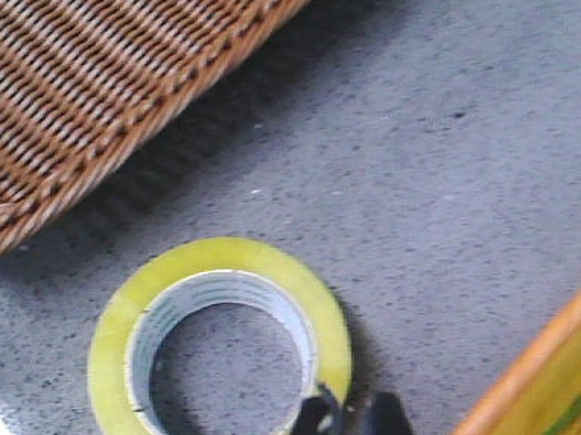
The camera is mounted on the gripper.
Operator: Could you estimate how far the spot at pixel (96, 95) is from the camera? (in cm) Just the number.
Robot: 39.9
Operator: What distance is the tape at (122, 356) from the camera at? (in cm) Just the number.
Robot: 31.9
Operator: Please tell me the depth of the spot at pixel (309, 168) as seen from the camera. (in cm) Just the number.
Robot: 40.4
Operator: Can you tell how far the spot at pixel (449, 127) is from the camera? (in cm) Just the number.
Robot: 41.6
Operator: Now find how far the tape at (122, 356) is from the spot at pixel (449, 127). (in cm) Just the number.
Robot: 21.7
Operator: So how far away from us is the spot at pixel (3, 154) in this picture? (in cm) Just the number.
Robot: 38.4
